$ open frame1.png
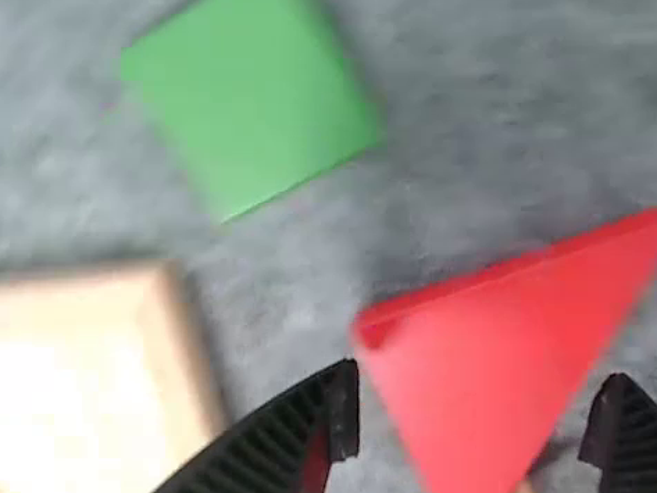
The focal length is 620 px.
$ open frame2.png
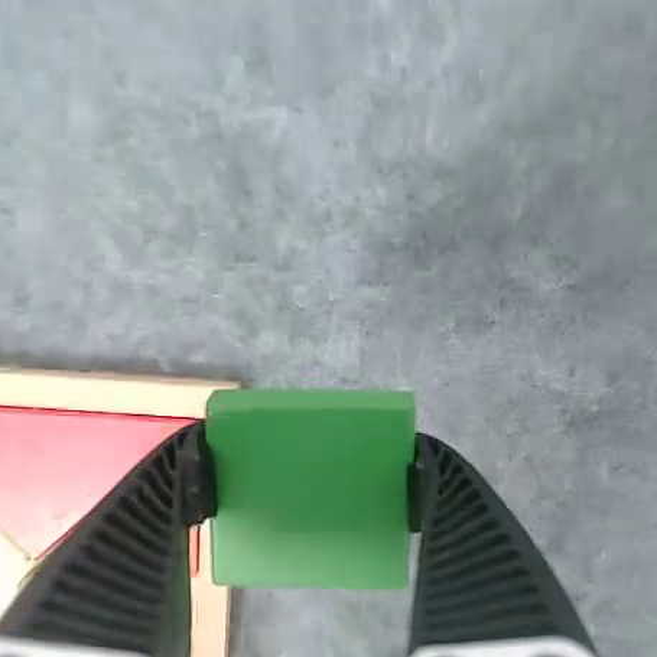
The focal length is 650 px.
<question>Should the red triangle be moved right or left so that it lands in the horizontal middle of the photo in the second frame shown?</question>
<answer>right</answer>
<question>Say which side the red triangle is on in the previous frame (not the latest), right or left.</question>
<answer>right</answer>
